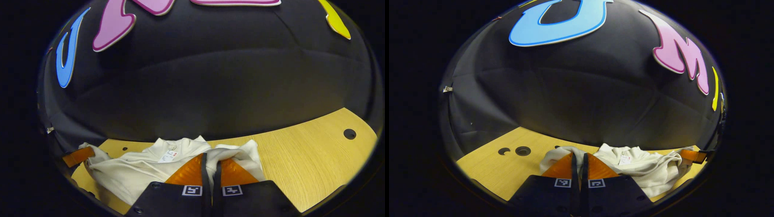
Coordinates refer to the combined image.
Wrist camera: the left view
depth order the point at (x=142, y=59) vs the point at (x=234, y=27) - farther: The point at (x=142, y=59)
depth order the point at (x=157, y=138) vs the point at (x=242, y=125) - farther: The point at (x=157, y=138)
depth order the point at (x=283, y=91) vs the point at (x=113, y=130) - farther: The point at (x=113, y=130)
measured depth of the point at (x=155, y=105): 10.2 inches
the point at (x=157, y=138) to the point at (x=155, y=105) straight line: 7.1 inches
3D dist the point at (x=113, y=130) to the point at (x=242, y=125): 19.1 inches
